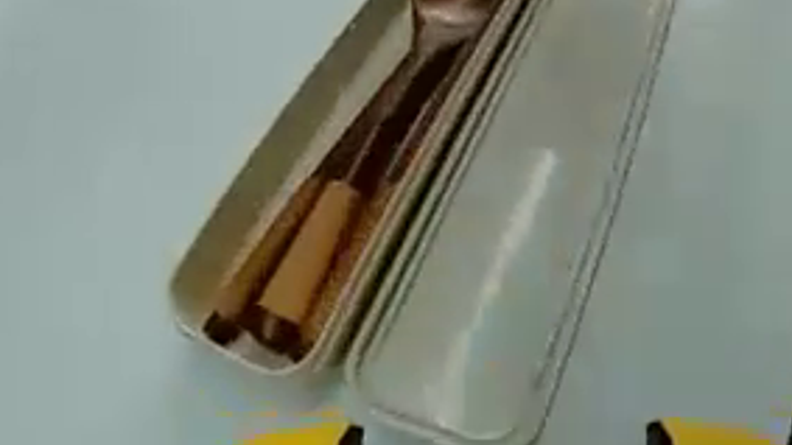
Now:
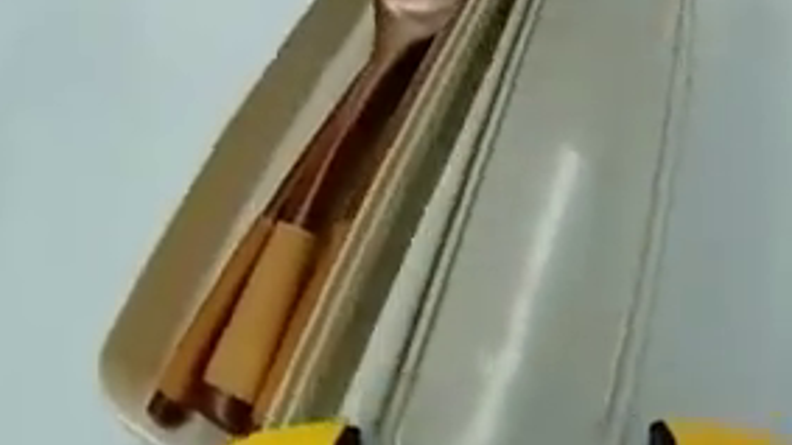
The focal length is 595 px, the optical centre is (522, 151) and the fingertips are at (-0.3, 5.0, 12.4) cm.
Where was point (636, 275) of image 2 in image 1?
[581, 260]
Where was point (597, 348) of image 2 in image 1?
[543, 315]
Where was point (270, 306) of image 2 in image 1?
[318, 249]
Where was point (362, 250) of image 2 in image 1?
[398, 213]
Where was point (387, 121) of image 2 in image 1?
[425, 107]
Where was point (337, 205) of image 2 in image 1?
[382, 170]
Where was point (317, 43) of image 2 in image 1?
[365, 36]
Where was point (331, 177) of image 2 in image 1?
[376, 147]
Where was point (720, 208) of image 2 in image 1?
[658, 215]
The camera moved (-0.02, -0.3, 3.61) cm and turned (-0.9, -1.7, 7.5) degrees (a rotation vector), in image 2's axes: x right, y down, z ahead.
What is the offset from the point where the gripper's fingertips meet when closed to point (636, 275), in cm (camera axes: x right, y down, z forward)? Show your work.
Match in image 1: (581, 260)
Lens distortion: too large to triangulate
Depth ≈ 14.6 cm
Right of the camera = (x - centre x) · depth / focal length = (636 - 522) · 14.6 / 595 = 2.8 cm
Down from the camera = (y - centre y) · depth / focal length = (275 - 151) · 14.6 / 595 = 3.0 cm
Offset = (right, down, depth) - fingertips = (2.8, 3.0, 14.6) - (-0.3, 5.0, 12.4) = (3.1, -2.0, 2.2) cm
Between the fingers? no
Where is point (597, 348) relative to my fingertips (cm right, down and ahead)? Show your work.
Match in image 1: (543, 315)
Lens distortion: too large to triangulate
Depth ≈ 13.6 cm
Right of the camera ≈ 1.8 cm
Down from the camera ≈ 4.7 cm
Offset = (right, down, depth) - fingertips = (1.8, 4.7, 13.6) - (-0.3, 5.0, 12.4) = (2.1, -0.3, 1.2) cm
Between the fingers? maybe
